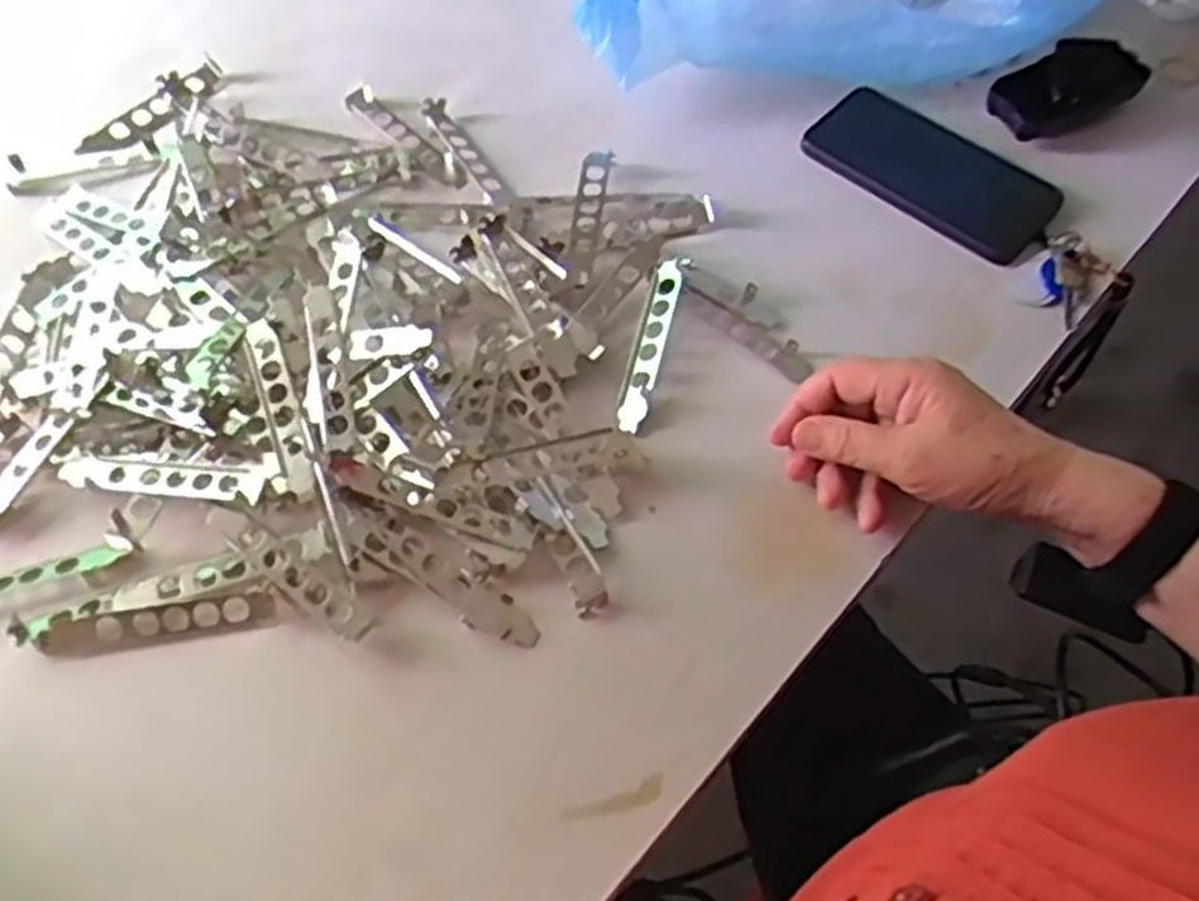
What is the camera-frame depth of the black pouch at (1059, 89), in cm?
68.0
